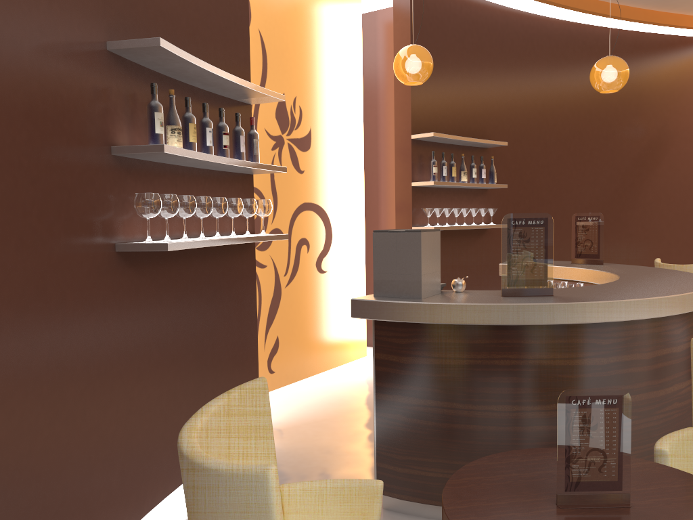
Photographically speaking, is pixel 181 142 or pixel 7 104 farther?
pixel 181 142

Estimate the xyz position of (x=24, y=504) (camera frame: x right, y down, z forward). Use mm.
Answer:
(-1086, 821, 2020)

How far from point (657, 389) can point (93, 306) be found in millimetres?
2692

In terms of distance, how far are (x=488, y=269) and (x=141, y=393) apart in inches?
181

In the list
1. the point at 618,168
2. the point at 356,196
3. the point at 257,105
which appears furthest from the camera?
the point at 618,168

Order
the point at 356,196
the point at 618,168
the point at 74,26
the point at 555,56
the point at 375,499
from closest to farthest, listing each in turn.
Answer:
the point at 375,499 → the point at 74,26 → the point at 356,196 → the point at 555,56 → the point at 618,168

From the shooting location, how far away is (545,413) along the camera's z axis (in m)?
2.84

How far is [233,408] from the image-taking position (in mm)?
1742

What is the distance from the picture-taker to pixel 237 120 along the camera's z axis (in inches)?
138

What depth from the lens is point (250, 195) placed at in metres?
3.87

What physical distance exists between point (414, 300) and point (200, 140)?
140cm

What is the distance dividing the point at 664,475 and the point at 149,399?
86.9 inches

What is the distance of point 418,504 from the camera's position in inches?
119

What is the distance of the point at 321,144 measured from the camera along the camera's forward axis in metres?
5.77

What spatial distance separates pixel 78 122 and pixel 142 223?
24.0 inches

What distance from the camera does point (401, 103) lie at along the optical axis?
5.73m

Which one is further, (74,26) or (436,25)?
(436,25)

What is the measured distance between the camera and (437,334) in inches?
114

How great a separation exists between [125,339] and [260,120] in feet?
9.26

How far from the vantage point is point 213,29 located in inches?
137

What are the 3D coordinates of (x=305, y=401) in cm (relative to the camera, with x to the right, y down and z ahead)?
(-34, 117, 497)

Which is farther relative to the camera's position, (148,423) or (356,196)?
(356,196)

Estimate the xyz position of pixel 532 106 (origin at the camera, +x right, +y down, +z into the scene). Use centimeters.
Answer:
(215, -177, 693)
